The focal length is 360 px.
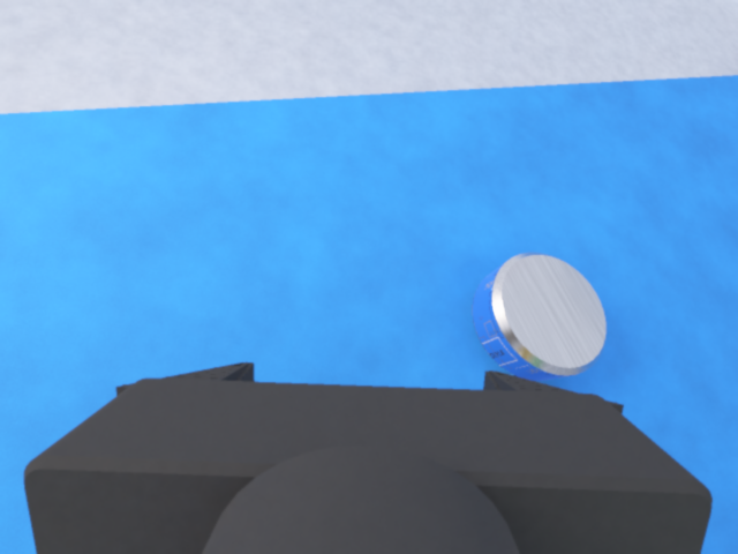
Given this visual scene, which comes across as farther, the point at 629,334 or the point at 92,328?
the point at 629,334

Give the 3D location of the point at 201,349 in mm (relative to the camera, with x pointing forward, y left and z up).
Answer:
(211, 97, -42)

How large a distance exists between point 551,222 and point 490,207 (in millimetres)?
58

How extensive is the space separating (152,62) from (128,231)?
1.250m

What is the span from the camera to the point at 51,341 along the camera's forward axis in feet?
0.640

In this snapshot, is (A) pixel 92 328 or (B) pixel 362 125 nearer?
(A) pixel 92 328

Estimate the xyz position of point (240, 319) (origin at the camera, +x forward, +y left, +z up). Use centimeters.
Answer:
(22.2, 7.9, -2.6)

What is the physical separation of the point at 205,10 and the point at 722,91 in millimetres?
1500

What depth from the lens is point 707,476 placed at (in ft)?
0.839

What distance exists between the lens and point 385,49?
4.728ft

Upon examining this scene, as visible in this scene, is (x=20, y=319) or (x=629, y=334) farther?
(x=629, y=334)

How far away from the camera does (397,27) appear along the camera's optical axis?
1512 mm

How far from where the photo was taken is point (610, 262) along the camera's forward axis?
12.31 inches

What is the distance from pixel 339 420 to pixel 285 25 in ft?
5.337

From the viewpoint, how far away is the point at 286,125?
0.944 feet

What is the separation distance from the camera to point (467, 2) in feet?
5.599

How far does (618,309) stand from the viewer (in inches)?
11.60
